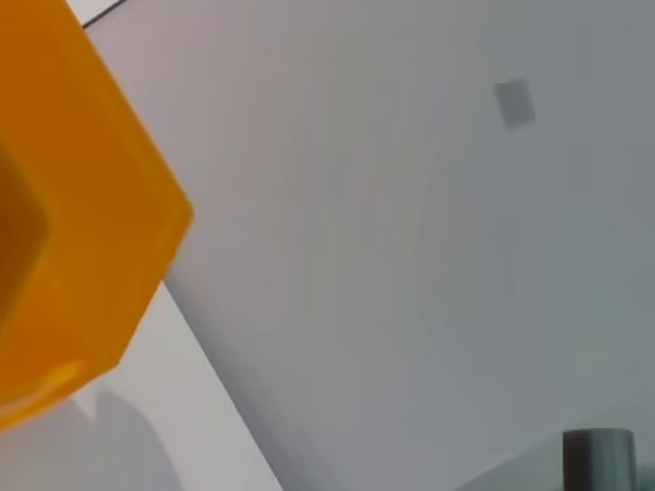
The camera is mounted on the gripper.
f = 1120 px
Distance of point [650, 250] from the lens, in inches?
29.0
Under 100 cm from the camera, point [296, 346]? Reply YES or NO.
YES
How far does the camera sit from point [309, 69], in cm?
76.6
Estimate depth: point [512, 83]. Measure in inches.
29.3
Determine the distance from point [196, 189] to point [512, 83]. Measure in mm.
226
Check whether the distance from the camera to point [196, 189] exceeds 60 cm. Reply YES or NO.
YES
